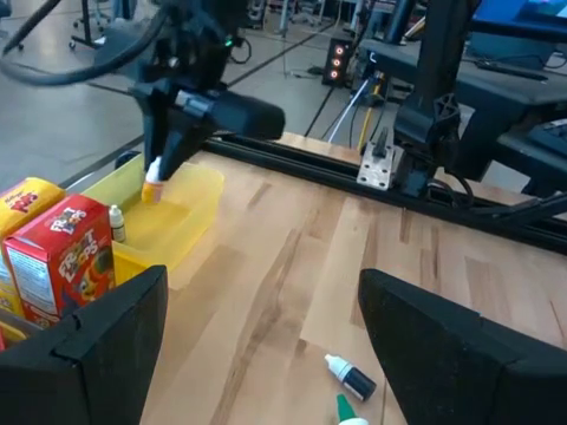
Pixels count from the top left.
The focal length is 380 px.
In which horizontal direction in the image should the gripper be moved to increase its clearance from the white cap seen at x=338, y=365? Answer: left
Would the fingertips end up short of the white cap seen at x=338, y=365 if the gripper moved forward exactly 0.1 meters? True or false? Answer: True
